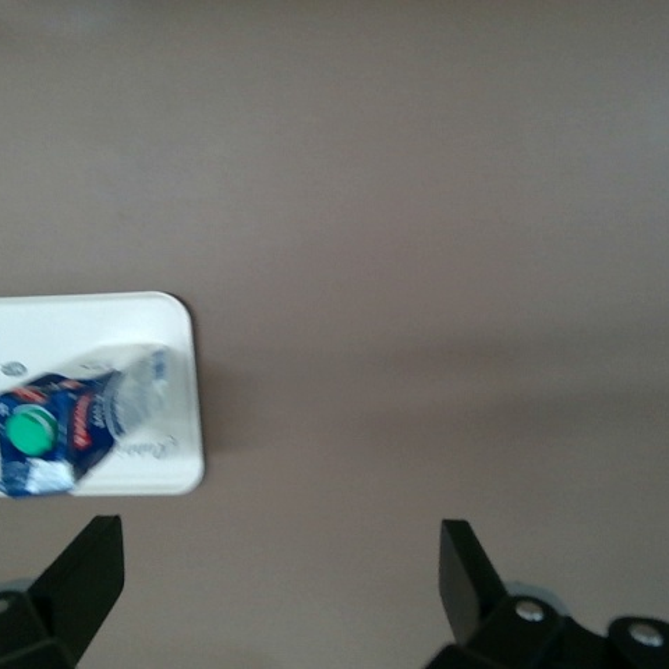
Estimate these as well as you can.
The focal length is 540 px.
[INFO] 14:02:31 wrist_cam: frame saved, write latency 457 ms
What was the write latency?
457 ms
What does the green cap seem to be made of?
Plastic
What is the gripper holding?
The gripper isn't holding anything.
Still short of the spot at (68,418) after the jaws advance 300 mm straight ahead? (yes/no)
No
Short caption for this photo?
Crumpled packaging on a white tray
